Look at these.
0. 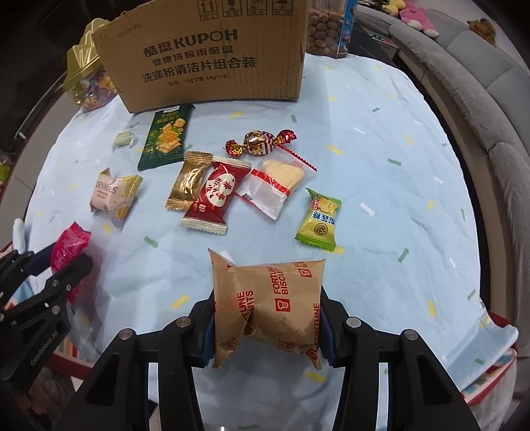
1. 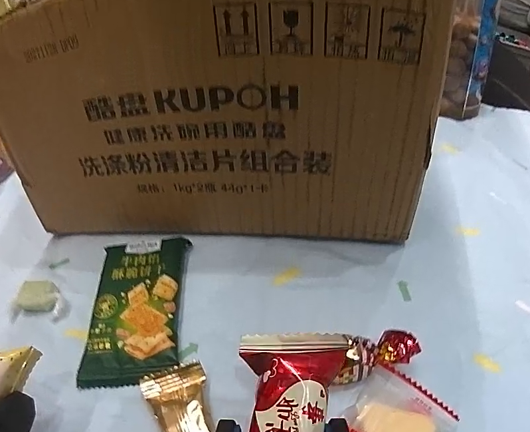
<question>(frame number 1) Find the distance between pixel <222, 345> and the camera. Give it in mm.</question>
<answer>About 184 millimeters.</answer>
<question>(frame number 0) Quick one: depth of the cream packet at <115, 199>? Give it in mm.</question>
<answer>I'd estimate 140 millimeters.</answer>
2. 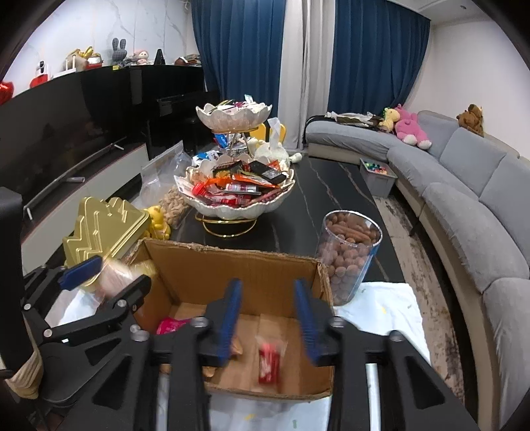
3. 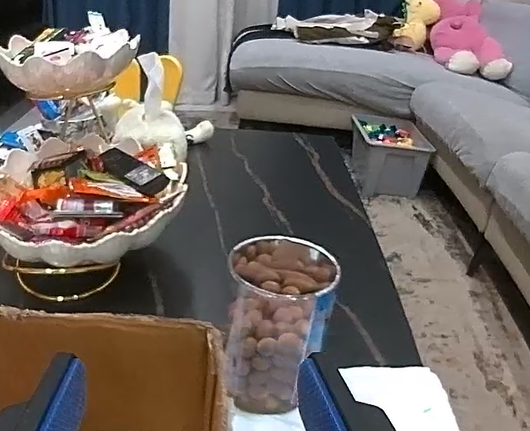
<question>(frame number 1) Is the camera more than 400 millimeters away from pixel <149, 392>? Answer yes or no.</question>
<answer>no</answer>
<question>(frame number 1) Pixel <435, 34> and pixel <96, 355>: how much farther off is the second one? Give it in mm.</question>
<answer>by 34 millimeters</answer>
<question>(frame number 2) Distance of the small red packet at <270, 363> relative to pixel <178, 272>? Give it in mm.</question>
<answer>~182 millimeters</answer>
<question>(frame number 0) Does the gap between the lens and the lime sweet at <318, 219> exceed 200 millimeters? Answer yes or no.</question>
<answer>no</answer>
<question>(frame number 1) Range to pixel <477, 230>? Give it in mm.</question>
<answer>Somewhere near 232 millimeters.</answer>
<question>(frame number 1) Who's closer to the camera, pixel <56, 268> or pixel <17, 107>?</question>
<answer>Pixel <17, 107>, I think.</answer>
